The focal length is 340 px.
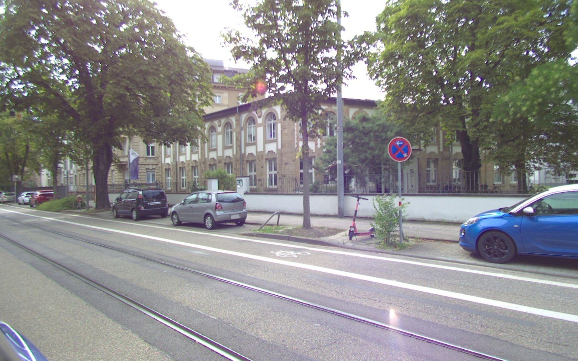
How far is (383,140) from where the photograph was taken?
64.1 feet

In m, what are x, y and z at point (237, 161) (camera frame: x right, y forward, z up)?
(-4.35, 29.11, 1.58)

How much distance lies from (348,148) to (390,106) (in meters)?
4.29

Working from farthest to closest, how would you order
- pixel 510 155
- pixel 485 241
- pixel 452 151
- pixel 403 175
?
pixel 452 151, pixel 403 175, pixel 510 155, pixel 485 241

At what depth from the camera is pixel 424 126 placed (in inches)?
777

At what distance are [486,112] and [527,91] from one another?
2.57 meters

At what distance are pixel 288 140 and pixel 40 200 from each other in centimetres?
2513

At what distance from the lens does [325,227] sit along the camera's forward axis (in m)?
11.3

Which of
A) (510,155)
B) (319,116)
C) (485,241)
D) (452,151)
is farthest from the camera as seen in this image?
(452,151)

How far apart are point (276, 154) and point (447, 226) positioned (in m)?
16.6

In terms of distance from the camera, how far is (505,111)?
15.8m

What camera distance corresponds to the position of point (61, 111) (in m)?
23.3

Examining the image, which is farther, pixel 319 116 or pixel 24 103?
pixel 24 103

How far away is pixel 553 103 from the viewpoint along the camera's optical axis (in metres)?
15.5

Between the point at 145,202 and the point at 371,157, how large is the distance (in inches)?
481

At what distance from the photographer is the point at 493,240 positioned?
6789 millimetres

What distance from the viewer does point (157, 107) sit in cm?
2296

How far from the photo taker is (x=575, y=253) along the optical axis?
222 inches

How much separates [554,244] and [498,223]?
89cm

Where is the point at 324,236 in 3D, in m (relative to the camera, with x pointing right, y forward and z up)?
(1.02, 9.85, -1.59)

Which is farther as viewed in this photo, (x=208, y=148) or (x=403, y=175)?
(x=208, y=148)

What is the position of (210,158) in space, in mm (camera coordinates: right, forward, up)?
(-7359, 32326, 2032)
